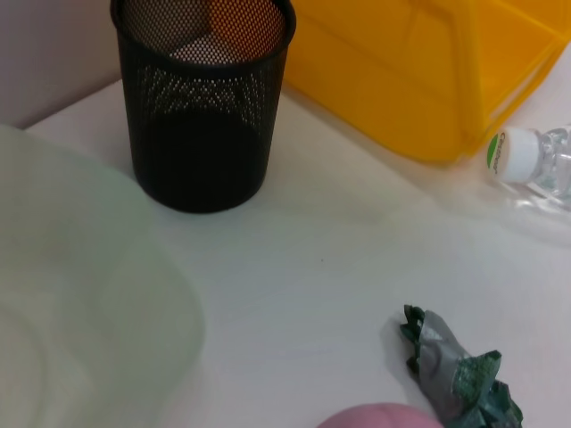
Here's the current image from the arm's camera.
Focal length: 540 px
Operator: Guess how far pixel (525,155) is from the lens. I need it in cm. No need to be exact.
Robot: approx. 31 cm
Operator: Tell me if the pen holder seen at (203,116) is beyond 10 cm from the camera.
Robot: yep
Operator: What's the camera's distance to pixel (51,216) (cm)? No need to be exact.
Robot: approx. 28 cm
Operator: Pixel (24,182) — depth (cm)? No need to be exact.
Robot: approx. 28 cm
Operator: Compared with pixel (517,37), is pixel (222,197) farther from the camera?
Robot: nope
